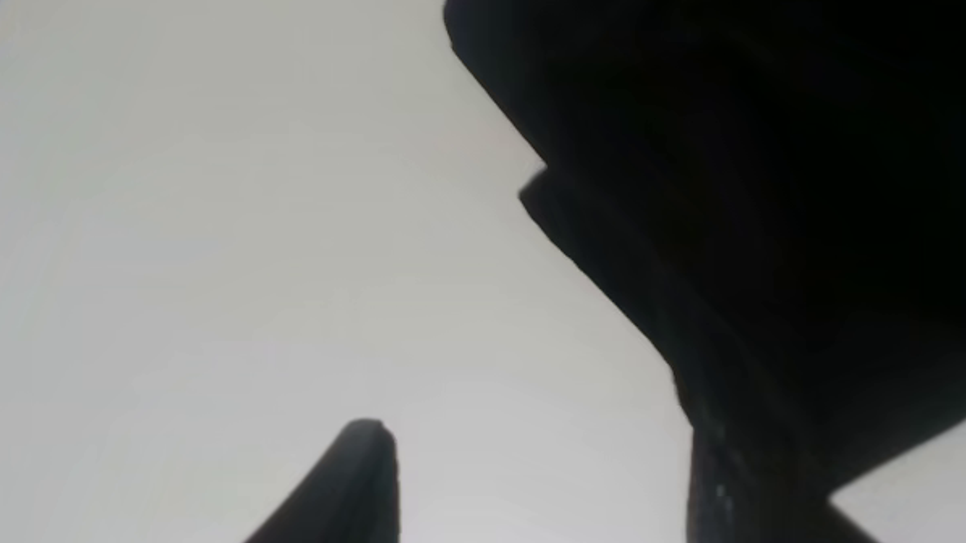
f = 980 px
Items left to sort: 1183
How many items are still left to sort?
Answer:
1183 items
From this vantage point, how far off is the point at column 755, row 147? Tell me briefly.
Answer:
Somewhere near 26.4 cm.
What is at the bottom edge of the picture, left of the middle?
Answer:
A dark gripper finger
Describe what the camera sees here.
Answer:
A plain, pale surface fills most of the view, with a large black item that looks like folded fabric lying across the right side. Two dark gripper fingers poke in from the bottom edge. The picture is slightly blurry and there is little else in it.
